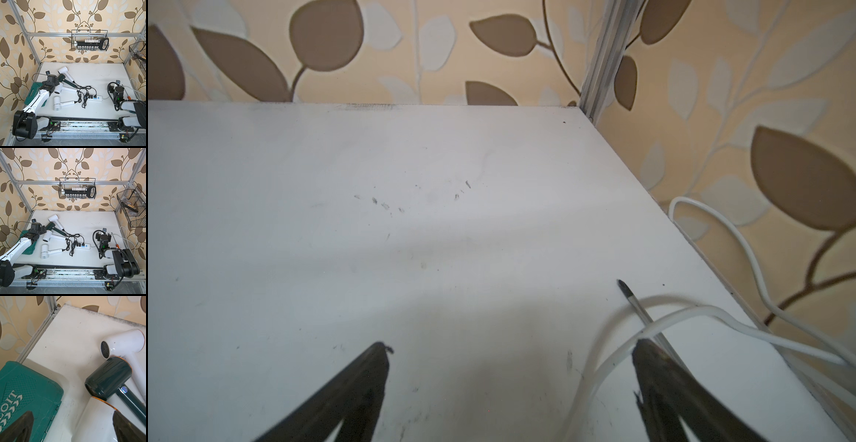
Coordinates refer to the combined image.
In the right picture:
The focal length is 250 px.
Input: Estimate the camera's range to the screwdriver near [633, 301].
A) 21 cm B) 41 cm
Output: A
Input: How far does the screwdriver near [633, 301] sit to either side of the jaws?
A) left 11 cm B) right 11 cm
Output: B
